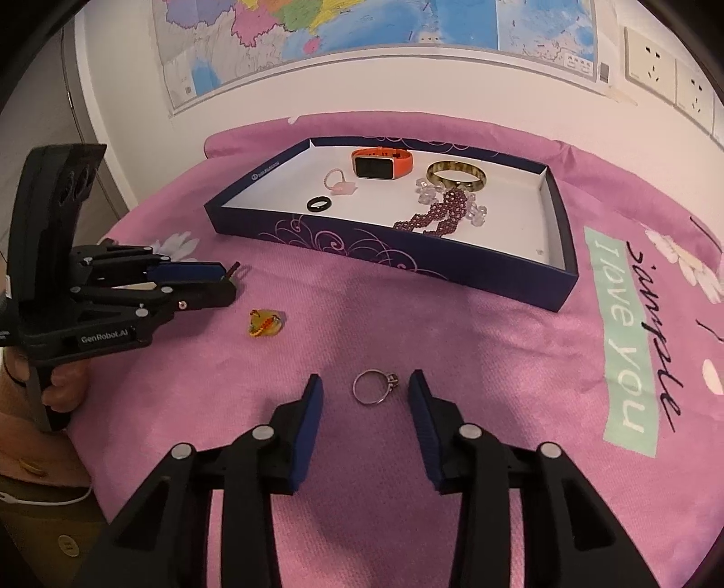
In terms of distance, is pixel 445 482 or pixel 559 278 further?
pixel 559 278

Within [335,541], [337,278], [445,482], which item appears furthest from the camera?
[337,278]

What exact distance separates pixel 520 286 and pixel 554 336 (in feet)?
0.117

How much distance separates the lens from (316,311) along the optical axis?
0.161 m

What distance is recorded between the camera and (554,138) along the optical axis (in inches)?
9.84

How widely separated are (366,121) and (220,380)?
1.306 feet

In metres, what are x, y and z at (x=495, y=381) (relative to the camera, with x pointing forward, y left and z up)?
(0.121, -0.064, -0.033)

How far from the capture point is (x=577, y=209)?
210mm

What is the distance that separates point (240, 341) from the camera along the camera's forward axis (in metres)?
0.153

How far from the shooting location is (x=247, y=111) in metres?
0.420

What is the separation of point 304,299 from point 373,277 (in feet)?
0.149

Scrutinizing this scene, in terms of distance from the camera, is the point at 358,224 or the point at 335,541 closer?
the point at 335,541

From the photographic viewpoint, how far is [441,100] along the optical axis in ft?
0.955

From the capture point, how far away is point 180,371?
5.63 inches

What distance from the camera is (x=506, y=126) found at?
275 millimetres

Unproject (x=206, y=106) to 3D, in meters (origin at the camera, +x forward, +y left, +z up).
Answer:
(0.434, 0.371, 0.487)

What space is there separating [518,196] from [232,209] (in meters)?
0.266
